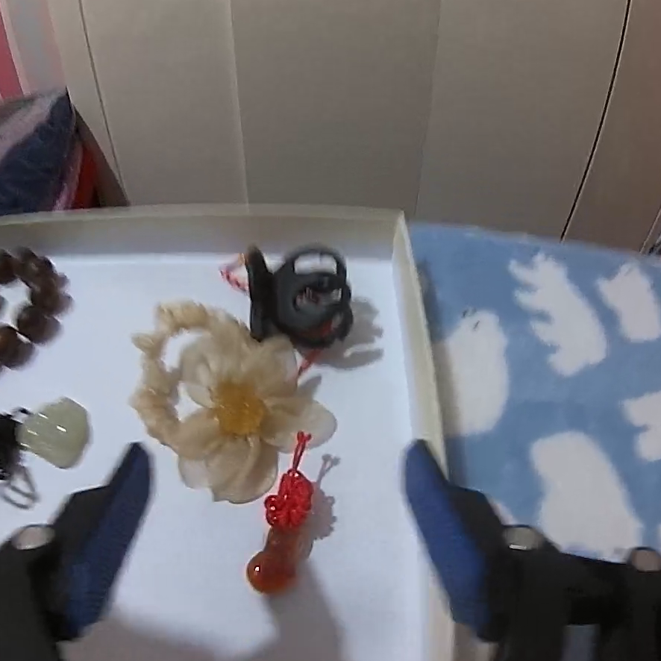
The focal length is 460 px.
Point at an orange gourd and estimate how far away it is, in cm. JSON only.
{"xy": [277, 563], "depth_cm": 15.3}
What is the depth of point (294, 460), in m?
0.170
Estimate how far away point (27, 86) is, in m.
1.417
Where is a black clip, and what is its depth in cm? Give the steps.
Pixel: (304, 298)
Edge pixels: (294, 250), (302, 351)
Apparent size = √((302 − 294)² + (351 − 250)²) = 101 px
Actual size ≈ 4.8 cm
Distance = focal length × actual size ÷ apparent size = 460 × 4.8 ÷ 101 = 21.9 cm
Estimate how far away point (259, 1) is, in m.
0.714
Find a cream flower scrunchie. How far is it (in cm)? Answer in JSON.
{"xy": [237, 409], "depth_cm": 17.7}
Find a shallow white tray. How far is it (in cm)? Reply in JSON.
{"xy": [423, 357], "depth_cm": 18.2}
